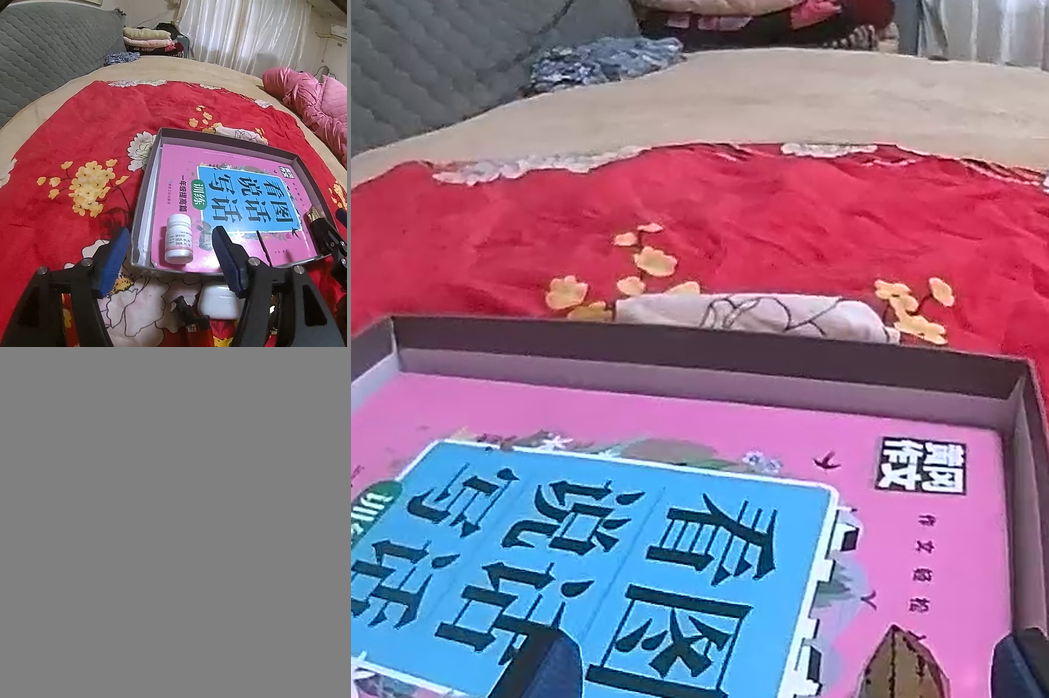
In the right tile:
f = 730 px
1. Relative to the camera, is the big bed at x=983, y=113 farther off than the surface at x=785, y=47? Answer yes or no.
No.
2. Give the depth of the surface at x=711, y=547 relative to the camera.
About 21.8 cm.
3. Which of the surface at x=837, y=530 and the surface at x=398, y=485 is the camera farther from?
The surface at x=398, y=485.
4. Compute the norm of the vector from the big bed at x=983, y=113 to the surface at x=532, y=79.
About 86.9 cm.
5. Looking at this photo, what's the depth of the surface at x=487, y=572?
About 21.5 cm.
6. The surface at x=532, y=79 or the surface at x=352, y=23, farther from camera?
The surface at x=532, y=79.
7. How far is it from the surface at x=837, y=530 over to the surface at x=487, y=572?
About 11.2 cm.
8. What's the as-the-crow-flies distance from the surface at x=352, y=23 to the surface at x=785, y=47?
About 111.9 cm.
